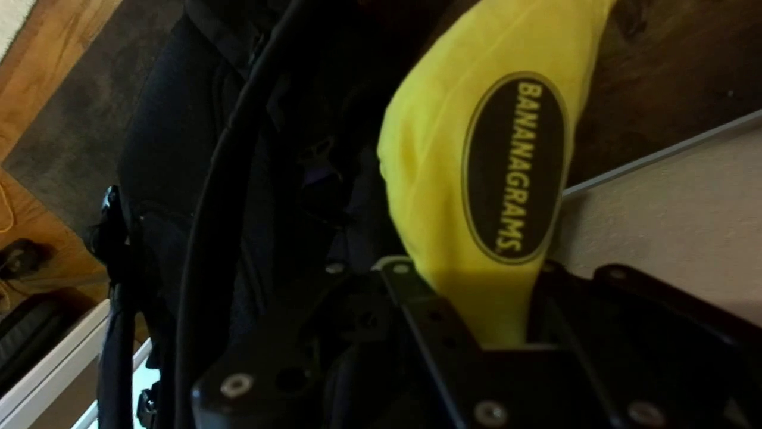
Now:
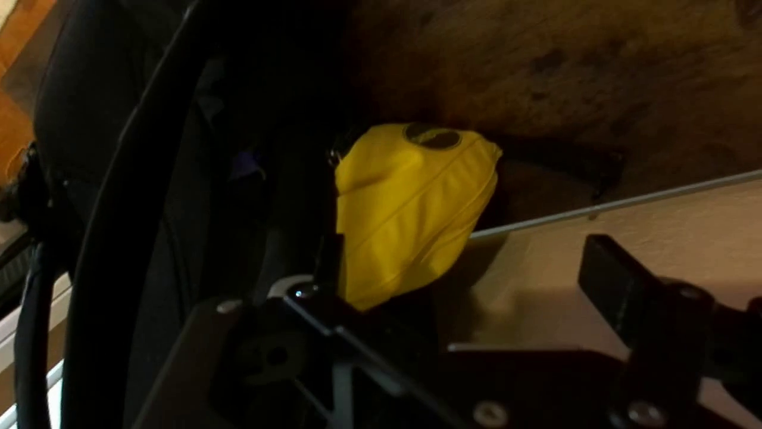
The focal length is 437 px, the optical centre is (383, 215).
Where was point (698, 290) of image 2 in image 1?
on the gripper
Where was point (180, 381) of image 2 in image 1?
on the gripper
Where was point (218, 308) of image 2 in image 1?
on the gripper
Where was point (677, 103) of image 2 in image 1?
[594, 104]
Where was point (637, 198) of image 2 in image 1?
[581, 184]
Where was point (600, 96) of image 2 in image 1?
hidden
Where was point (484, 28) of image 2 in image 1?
hidden
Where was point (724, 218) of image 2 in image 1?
[650, 190]
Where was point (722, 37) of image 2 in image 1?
[615, 51]
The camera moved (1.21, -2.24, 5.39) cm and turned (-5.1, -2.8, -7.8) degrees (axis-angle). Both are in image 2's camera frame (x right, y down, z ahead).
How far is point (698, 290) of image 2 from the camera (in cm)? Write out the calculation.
Match in image 1: it moves with the camera, so can't triangulate
Depth by eye ≈ 11.8 cm
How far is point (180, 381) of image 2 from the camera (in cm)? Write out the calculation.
Match in image 1: it moves with the camera, so can't triangulate
Depth by eye ≈ 8.3 cm
